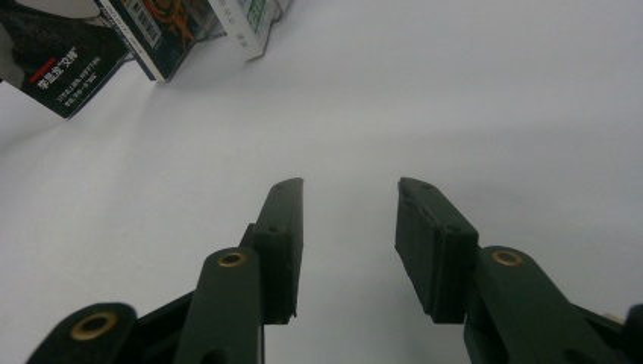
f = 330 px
Question: how far is it the surface at (x=642, y=185) to the magazines at (x=150, y=29)
(in centimeters) Just the number.
Answer: 31.0

Question: How far away from the viewer does the surface at (x=373, y=225) sit, in centimeters? Just the number.
Answer: 14.2

Question: What's the depth to the surface at (x=159, y=163), in centimeters? Just the number.
Answer: 22.1

